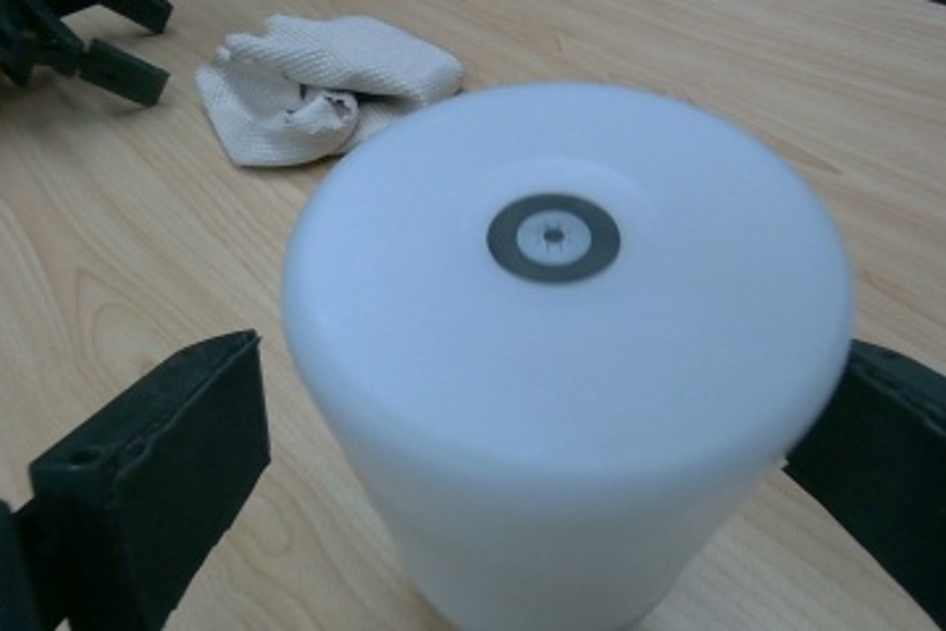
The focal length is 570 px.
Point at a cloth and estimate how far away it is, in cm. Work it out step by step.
Location: (319, 72)
Opposite edges: (215, 125), (417, 37)
Span in pixels = √((417 - 215)² + (125 - 37)²) = 220 px
Physical span ≈ 12.4 cm
Depth = focal length · physical span / span in pixels = 570 · 12.4 / 220 = 32.1 cm
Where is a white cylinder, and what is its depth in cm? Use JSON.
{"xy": [561, 356], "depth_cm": 6.2}
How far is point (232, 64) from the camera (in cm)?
30.5
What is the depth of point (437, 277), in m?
0.069
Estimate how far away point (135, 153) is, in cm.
31.1
